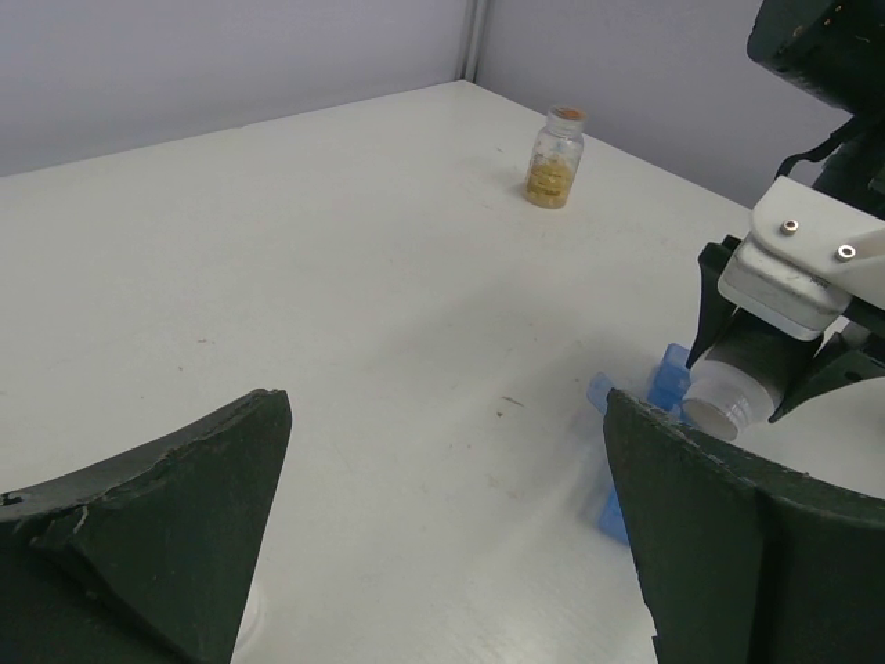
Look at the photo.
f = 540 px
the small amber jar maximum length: 0.10 m
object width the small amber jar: 0.05 m
